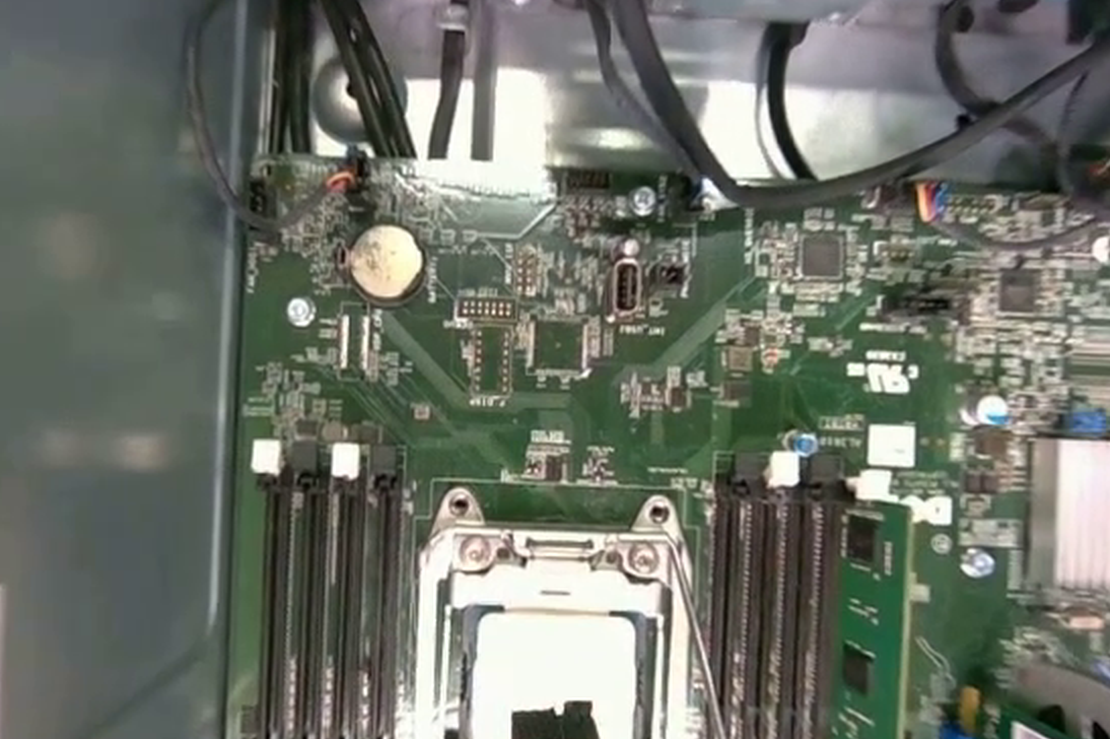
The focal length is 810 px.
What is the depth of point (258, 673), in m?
0.223
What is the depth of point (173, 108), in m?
0.178
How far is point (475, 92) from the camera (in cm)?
24.2
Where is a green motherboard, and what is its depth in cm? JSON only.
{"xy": [830, 382], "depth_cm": 22.8}
